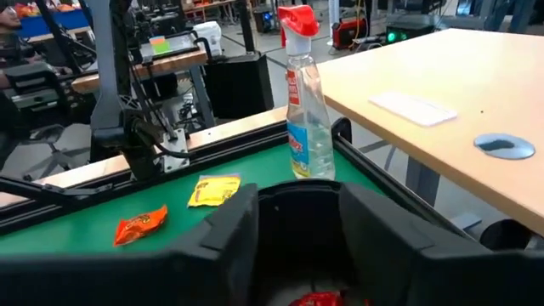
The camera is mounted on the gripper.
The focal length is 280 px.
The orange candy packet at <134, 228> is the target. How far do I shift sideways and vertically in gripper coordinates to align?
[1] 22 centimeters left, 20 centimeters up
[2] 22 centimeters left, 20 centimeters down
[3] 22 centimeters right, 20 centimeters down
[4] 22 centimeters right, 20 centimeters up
2
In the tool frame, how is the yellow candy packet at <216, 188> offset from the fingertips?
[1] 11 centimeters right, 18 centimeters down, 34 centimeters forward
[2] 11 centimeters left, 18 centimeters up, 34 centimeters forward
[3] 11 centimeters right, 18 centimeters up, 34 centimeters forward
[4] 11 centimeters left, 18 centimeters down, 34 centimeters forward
4
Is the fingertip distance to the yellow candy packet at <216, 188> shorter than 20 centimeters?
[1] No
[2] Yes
1
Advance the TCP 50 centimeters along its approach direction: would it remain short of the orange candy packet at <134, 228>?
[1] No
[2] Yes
1
